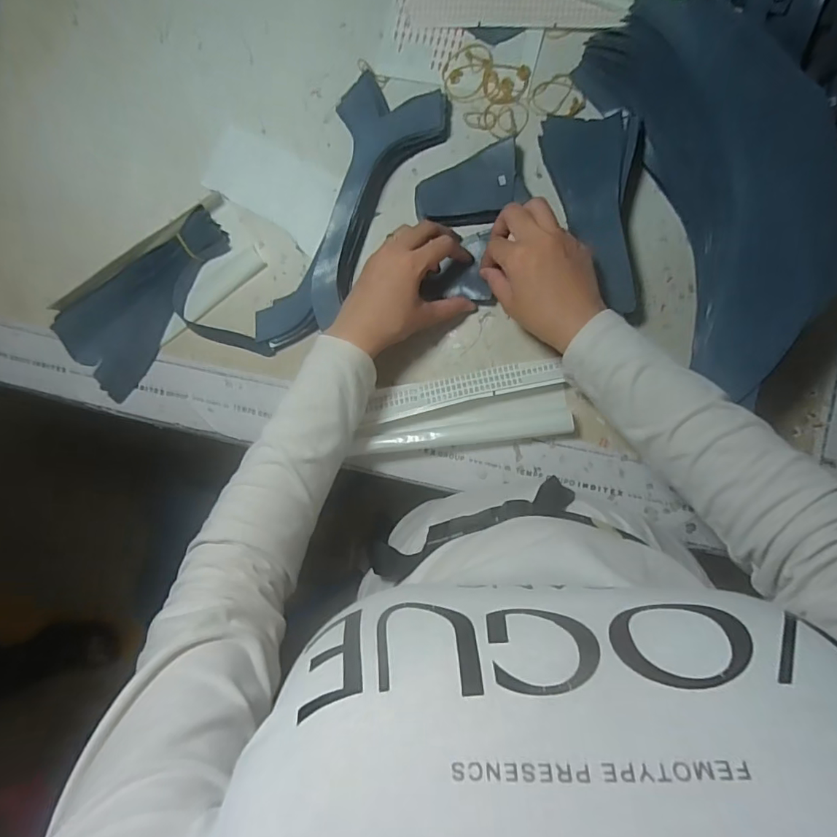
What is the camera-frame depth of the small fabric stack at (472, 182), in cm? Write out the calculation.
Edge pixels: (416, 216), (521, 160)
Real size parallel to the image plane ~ 10.8 cm
Size in pixels = sqrt((521 - 416)**2 + (216 - 160)**2) = 119 px
Focal length ~ 510 px
Distance = focal length * real size / size in pixels = 510 * 10.8 / 119 = 46.3 cm
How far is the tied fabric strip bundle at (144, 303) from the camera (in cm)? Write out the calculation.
Edge pixels: (77, 363), (220, 226)
Real size parallel to the image plane ~ 19.5 cm
Size in pixels = sqrt((220 - 77)**2 + (363 - 226)**2) = 198 px
Distance = focal length * real size / size in pixels = 510 * 19.5 / 198 = 50.2 cm
